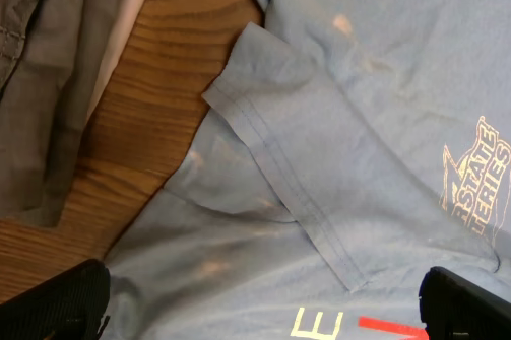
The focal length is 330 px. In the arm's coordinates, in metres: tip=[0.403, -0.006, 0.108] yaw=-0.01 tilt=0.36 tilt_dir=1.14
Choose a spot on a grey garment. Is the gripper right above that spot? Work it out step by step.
Grey garment: at (16, 180)
Where the gripper would land: (238, 192)
Gap right in the picture: about -0.093 m
Gap up in the picture: about 0.021 m
Picture right, in the arm's axes = (cos(yaw), sin(yaw)) = (cos(-0.01), sin(-0.01)) = (1.000, -0.010)
Picture up, in the arm's axes = (-sin(yaw), cos(yaw)) = (0.010, 1.000)
Move = gap right * picture right + gap up * picture up = -0.093 * (1.000, -0.010) + 0.021 * (0.010, 1.000) = (-0.093, 0.022) m
Target = tip + move = (0.403, -0.006) + (-0.093, 0.022) = (0.310, 0.016) m
Length of the move = sqrt((-0.093)^2 + 0.022^2) = 0.096 m
Lined up (within 0.02 m)? 0.096 >= 0.02, so no
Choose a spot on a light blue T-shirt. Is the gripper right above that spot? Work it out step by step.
Light blue T-shirt: at (386, 162)
Where the gripper would land: (238, 192)
Gap right in the picture: about 0.097 m
Gap up in the picture: about 0.018 m
Picture right, in the arm's axes = (cos(yaw), sin(yaw)) = (cos(-0.01), sin(-0.01)) = (1.000, -0.010)
Picture up, in the arm's axes = (-sin(yaw), cos(yaw)) = (0.010, 1.000)
Move = gap right * picture right + gap up * picture up = 0.097 * (1.000, -0.010) + 0.018 * (0.010, 1.000) = (0.097, 0.017) m
Target = tip + move = (0.403, -0.006) + (0.097, 0.017) = (0.500, 0.011) m
Length of the move = sqrt(0.097^2 + 0.017^2) = 0.098 m
Lined up (within 0.02 m)? 0.098 >= 0.02, so no
